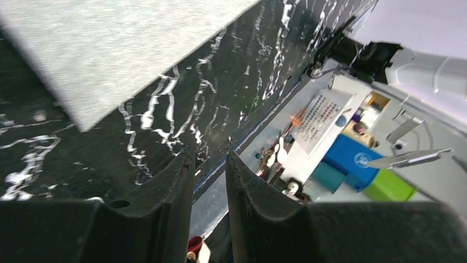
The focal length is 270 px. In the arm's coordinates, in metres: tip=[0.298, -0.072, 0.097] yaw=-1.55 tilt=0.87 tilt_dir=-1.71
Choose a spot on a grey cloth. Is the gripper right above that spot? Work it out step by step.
Grey cloth: pixel (103, 25)
Spot straight below the gripper: (119, 82)
Gap right in the image ≈ 0.005 m, after correcting for the viewing angle (in raw pixels, the point is left of the landing spot)
Gap up in the image ≈ 0.042 m
Image right, in the arm's axes = (cos(yaw), sin(yaw)) = (cos(-1.55), sin(-1.55)) = (0.021, -1.000)
Image up, in the arm's axes = (-sin(yaw), cos(yaw)) = (1.000, 0.021)
Move = gap right × image right + gap up × image up = 0.005 × (0.021, -1.000) + 0.042 × (1.000, 0.021) = (0.042, -0.004) m
Target = tip + move = (0.298, -0.072) + (0.042, -0.004) = (0.340, -0.076) m
Distance to move = √(0.042² + (-0.004)²) = 0.042 m
Lined up (within 0.02 m)? 0.042 ≥ 0.02, so no
